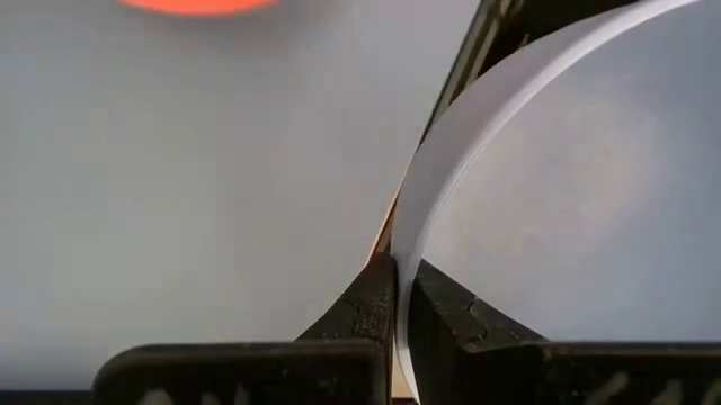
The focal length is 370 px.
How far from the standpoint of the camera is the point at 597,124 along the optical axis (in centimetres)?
12.1

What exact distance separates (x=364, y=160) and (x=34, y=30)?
0.184 metres

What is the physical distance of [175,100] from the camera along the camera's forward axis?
0.198 meters

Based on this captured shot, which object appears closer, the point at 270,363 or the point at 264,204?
the point at 270,363

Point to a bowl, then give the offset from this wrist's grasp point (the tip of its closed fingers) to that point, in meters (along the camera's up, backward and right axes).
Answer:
(563, 214), offset (0.016, -0.027, 0.065)

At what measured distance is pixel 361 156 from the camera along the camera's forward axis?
0.256 m

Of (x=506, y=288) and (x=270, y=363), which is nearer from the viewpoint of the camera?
(x=270, y=363)

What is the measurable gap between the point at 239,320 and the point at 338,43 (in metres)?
0.200

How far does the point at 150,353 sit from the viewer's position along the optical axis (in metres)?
0.035

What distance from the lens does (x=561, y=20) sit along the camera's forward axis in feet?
0.867

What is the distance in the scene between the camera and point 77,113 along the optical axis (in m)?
0.182

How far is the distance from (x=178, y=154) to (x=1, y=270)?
0.108 meters

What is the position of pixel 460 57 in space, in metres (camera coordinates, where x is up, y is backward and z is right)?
(0.106, -0.260, 0.069)

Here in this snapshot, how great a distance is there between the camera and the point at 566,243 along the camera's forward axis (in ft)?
0.458

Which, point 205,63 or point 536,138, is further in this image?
point 205,63

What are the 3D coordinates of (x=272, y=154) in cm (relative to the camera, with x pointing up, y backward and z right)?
(3.2, -23.1, -5.8)

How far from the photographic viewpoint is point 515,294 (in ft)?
0.453

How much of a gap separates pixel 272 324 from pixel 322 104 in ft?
0.541
